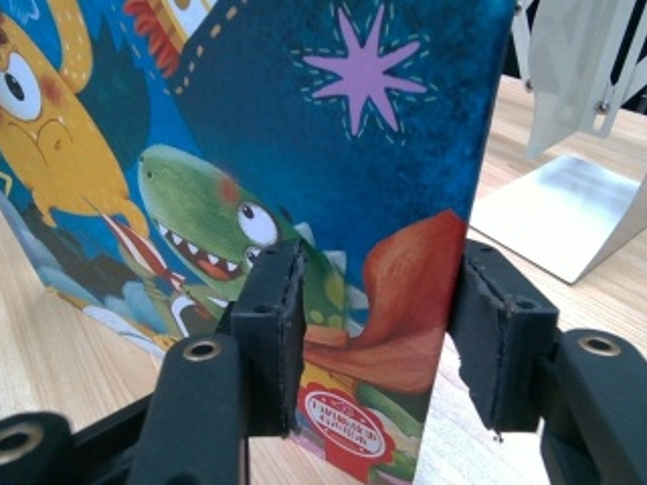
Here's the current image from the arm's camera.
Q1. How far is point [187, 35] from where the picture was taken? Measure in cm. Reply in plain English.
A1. I'd estimate 8.5 cm.

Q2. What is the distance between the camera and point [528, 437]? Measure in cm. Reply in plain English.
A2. About 17.2 cm.

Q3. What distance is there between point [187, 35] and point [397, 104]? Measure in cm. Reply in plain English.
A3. Around 4.4 cm.

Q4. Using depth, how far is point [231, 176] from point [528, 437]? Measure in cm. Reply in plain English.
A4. 15.6 cm

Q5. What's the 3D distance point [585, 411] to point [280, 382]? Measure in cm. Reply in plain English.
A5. approx 4.4 cm

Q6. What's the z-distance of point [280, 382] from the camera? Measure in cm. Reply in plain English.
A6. That's 7.2 cm.

